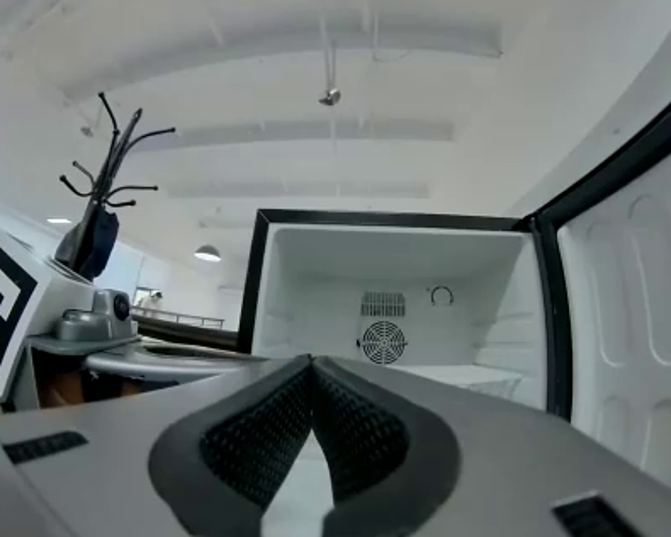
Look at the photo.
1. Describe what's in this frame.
A gripper with two dark textured fingers is in front of an open, empty-looking fridge with a white interior, with a black coat rack off to the left under a white ceiling.
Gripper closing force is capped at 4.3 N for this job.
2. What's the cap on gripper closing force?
It's capped at 4.3 N.
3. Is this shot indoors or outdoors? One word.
Indoors
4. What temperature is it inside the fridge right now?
I can't tell the temperature from a photo.
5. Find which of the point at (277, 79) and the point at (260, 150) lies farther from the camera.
The point at (260, 150).
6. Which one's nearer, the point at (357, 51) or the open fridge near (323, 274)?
The open fridge near (323, 274).
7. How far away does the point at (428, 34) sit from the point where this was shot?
2.10 metres.
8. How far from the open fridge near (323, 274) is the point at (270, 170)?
4.32 metres.
